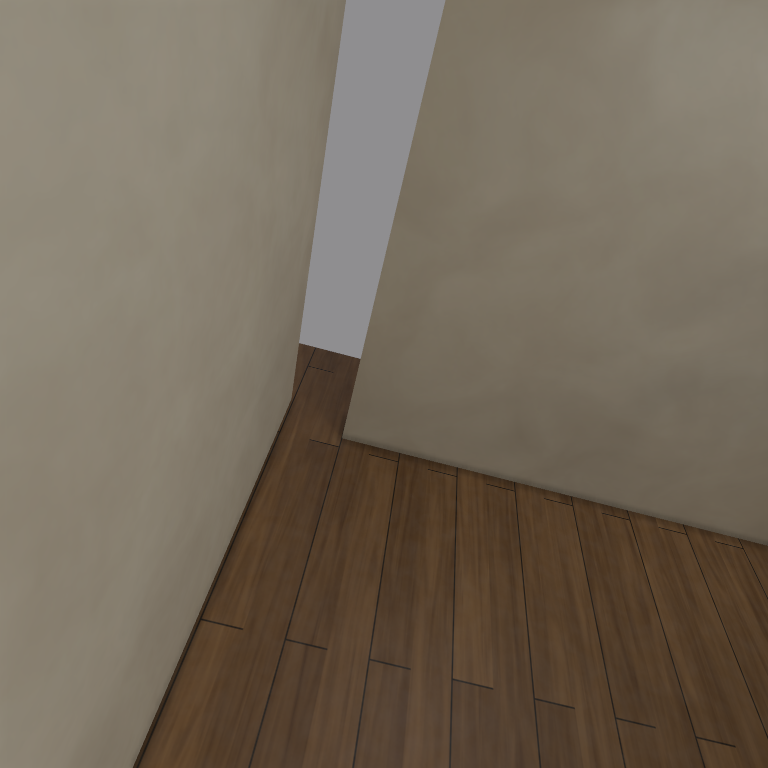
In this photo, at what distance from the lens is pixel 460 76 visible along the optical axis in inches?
48.64

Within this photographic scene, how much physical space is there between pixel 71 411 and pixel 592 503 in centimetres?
198.4

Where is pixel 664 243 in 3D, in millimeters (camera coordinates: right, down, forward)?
(778, -389, 1414)

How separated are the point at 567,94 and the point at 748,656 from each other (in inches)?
72.10

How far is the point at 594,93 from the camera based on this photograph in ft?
4.006

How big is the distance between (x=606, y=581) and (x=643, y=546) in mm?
275

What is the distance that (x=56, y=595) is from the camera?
60.4cm

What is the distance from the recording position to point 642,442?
6.088ft

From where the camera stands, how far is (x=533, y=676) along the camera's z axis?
4.870ft

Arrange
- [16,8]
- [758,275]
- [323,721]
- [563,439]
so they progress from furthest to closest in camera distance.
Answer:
[563,439]
[758,275]
[323,721]
[16,8]

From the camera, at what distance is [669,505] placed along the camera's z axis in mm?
2034

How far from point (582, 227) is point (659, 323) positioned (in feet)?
1.348

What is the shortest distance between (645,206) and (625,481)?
1085mm

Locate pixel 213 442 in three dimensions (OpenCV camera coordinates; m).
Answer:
(-0.373, 0.128, 1.116)

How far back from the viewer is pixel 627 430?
1831mm

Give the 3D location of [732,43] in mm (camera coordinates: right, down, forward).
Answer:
(772, -755, 1130)

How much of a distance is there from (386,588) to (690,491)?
1.257 m

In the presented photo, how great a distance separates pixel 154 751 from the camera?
116.7cm

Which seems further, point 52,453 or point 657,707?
point 657,707

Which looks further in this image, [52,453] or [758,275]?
[758,275]

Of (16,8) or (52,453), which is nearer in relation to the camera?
(16,8)

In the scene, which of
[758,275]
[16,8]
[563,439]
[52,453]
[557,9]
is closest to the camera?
[16,8]

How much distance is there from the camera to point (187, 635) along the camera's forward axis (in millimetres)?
1345
